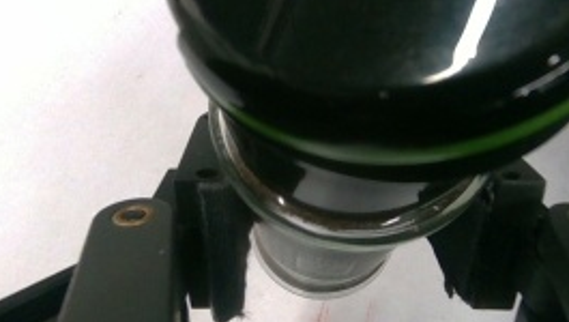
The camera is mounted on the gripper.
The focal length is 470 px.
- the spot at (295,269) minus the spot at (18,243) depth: -102 mm
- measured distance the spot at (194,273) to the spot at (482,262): 57 mm
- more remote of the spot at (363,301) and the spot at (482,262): the spot at (363,301)
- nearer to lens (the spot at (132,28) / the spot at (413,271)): the spot at (413,271)
